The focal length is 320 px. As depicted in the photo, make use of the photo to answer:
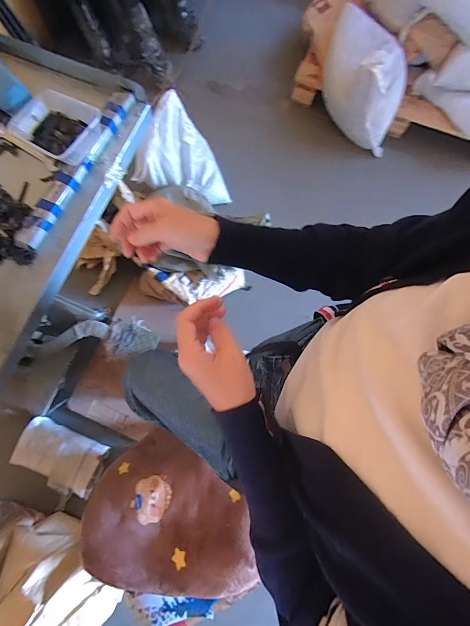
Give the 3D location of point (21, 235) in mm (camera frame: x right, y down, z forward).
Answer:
(-351, -127, 507)

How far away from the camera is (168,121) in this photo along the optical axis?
3.425ft

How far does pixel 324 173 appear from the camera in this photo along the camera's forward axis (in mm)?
1857

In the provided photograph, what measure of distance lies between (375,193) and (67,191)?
1825mm

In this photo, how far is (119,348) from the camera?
3.826 ft

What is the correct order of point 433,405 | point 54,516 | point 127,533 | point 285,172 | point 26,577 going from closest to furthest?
point 433,405, point 127,533, point 26,577, point 54,516, point 285,172

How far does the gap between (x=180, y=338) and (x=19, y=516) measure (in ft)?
4.33

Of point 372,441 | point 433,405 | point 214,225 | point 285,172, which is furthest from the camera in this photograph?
point 285,172

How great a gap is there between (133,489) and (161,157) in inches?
42.40

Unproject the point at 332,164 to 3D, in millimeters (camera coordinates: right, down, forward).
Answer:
(522, -804, 1778)

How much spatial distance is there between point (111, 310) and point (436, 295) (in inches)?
51.31

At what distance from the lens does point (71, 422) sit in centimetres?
122.0

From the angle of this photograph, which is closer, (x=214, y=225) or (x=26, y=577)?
(x=214, y=225)

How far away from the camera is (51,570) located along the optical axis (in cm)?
99.6

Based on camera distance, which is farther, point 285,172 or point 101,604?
point 285,172

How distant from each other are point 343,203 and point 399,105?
596mm

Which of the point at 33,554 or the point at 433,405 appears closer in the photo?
the point at 433,405

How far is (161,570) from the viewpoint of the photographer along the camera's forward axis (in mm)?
702

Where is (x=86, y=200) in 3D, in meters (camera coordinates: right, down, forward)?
(-0.268, -0.202, 0.561)

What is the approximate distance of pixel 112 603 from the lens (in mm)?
1048

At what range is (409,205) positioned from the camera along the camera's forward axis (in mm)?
1974

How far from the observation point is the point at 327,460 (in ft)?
0.74

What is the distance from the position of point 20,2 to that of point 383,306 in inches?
77.33
